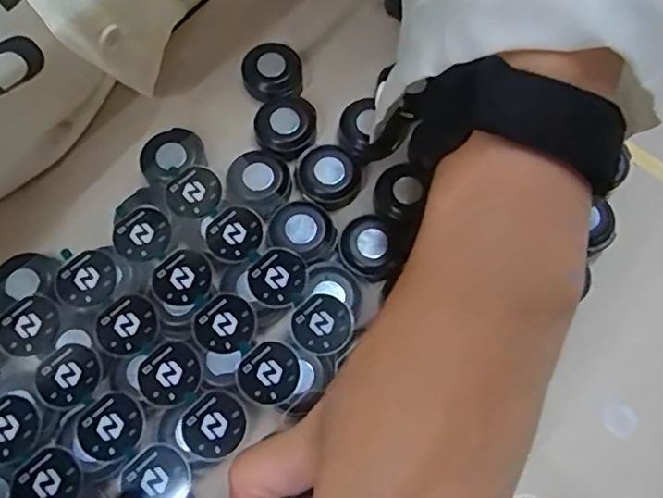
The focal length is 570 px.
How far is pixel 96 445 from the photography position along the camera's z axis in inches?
8.60

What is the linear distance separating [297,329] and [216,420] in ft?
0.156

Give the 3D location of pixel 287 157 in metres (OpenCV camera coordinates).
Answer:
(-0.021, -0.043, 0.269)

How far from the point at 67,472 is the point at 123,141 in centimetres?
14.7

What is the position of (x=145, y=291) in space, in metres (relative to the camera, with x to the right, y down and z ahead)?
(-0.078, 0.018, 0.239)

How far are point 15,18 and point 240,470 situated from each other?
17.2 centimetres

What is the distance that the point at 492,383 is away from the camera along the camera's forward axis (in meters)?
0.156

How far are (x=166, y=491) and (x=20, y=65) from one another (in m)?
0.169

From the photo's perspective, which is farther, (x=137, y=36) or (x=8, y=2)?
(x=137, y=36)

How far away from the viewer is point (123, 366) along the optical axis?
229 mm

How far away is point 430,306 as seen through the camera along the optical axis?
0.160 metres

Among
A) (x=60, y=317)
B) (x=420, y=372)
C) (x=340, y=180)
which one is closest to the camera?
(x=420, y=372)

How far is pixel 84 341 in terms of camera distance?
232 millimetres

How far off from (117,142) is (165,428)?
13.6cm

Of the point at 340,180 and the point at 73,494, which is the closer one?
the point at 73,494

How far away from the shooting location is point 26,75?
0.723ft

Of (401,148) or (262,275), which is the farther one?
(401,148)

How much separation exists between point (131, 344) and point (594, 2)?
20.3 cm

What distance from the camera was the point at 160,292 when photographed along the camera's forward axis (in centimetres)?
23.9

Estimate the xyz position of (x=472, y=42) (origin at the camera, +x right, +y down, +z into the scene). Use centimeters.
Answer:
(4.4, -6.4, 17.7)

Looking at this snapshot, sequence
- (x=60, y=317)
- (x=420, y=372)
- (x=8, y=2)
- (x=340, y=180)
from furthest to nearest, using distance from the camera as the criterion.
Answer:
1. (x=340, y=180)
2. (x=60, y=317)
3. (x=8, y=2)
4. (x=420, y=372)

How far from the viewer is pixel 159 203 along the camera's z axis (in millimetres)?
253

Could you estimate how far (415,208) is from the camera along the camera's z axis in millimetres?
256
